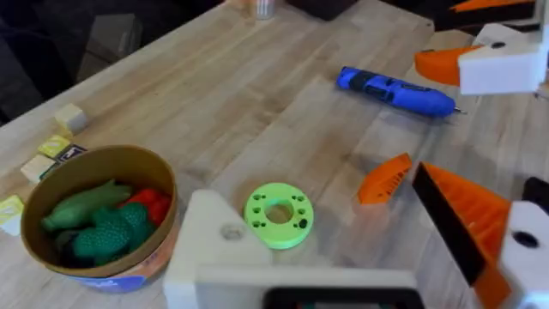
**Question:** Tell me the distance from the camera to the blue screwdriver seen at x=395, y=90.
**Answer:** Roughly 54.9 cm.

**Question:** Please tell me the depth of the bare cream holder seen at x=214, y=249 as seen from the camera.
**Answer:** That's 10.1 cm.

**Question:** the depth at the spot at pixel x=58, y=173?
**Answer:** Approximately 33.0 cm.

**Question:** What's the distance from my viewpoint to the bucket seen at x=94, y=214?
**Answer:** Estimated at 30.9 cm.

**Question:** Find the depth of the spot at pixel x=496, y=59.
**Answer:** Estimated at 24.0 cm.

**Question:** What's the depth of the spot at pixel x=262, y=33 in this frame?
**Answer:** Maybe 69.6 cm.

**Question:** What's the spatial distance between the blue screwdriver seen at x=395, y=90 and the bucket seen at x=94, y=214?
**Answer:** Around 49.1 cm, point to point.

